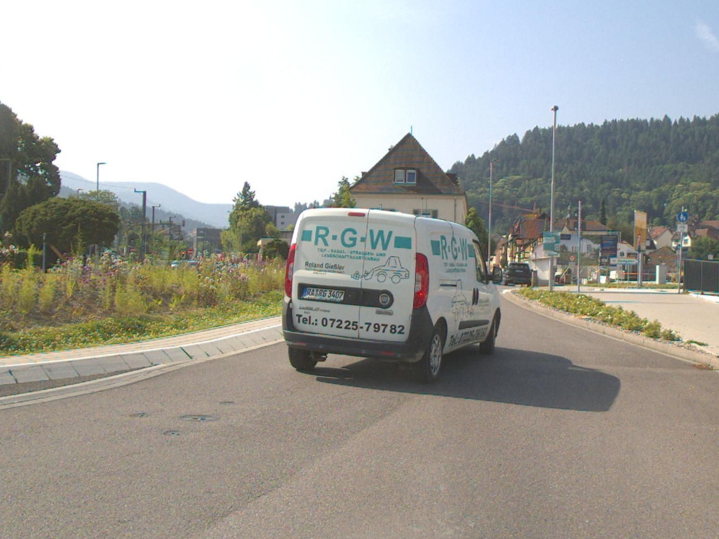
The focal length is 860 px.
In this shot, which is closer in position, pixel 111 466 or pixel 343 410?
pixel 111 466

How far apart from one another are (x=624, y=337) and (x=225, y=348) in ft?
26.2

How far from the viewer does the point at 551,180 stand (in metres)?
30.0

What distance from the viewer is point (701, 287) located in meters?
31.7

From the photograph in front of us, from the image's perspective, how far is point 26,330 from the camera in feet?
41.6

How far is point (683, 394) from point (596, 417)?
191 centimetres

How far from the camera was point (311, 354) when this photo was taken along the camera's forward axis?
9.29m

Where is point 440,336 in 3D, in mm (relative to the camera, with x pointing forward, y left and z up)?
(9817, -920, -731)

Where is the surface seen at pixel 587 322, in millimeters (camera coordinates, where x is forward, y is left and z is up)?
(18176, -4841, -1073)

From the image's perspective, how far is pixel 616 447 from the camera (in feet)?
22.6

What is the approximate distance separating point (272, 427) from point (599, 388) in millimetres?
4240

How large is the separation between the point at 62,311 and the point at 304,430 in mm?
8232

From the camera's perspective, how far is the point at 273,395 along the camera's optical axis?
8756 mm

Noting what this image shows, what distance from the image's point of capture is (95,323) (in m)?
13.6

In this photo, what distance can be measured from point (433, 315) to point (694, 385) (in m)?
3.46

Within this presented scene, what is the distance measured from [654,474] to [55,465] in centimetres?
420

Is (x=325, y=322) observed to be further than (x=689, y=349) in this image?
No

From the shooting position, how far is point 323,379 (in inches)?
382

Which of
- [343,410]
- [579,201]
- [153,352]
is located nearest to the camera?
[343,410]

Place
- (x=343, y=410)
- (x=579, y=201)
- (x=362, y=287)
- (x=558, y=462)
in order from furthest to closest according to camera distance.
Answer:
(x=579, y=201) > (x=362, y=287) > (x=343, y=410) > (x=558, y=462)

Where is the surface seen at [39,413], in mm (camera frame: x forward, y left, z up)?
(7684, 2803, -1206)

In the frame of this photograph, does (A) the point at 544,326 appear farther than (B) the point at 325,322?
Yes

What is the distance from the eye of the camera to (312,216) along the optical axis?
9.41 m
